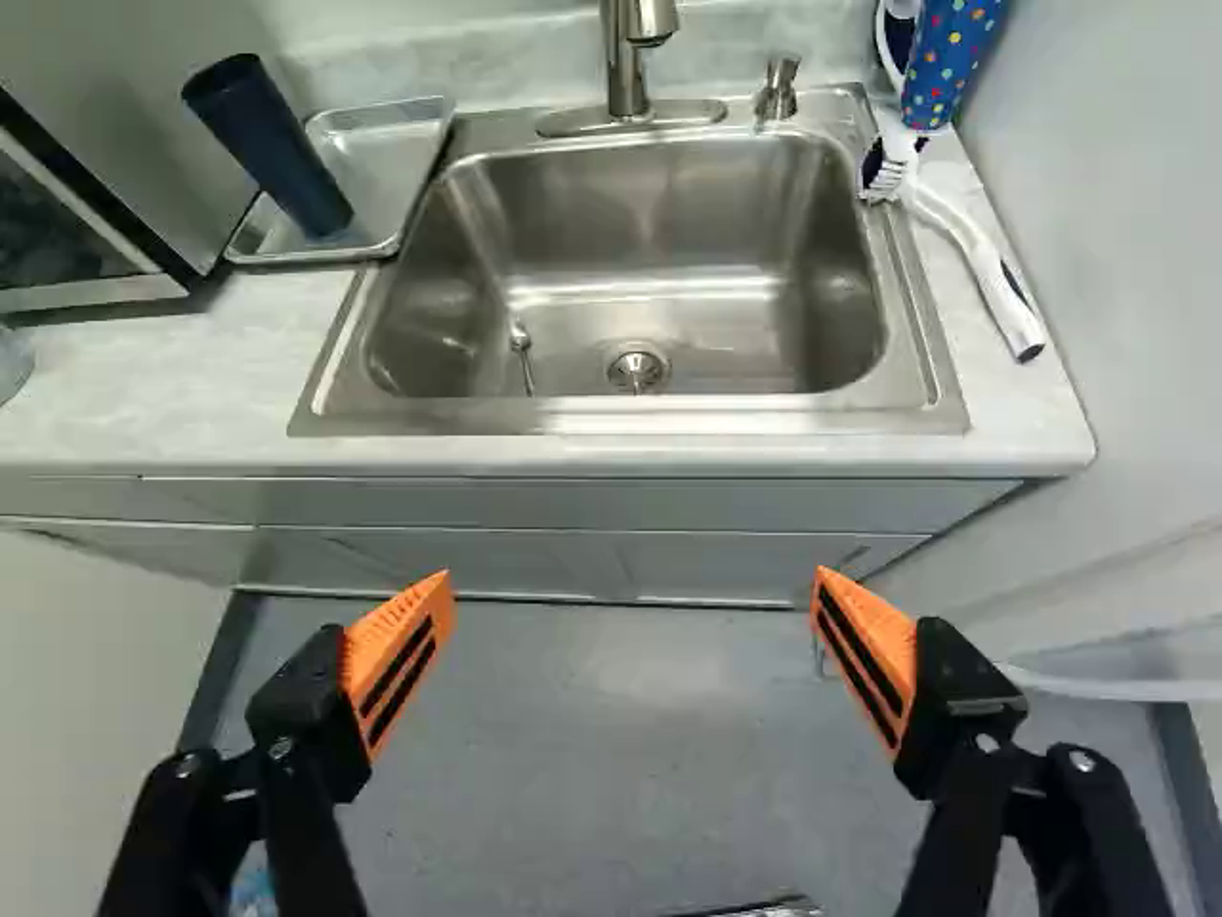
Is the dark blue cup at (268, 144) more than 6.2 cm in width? Yes
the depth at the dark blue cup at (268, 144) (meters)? 0.479 m
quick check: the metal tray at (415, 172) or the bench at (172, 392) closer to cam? The bench
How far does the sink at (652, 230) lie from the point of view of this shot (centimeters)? 70.6 cm
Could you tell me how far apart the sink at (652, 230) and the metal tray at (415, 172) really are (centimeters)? 34.1 cm
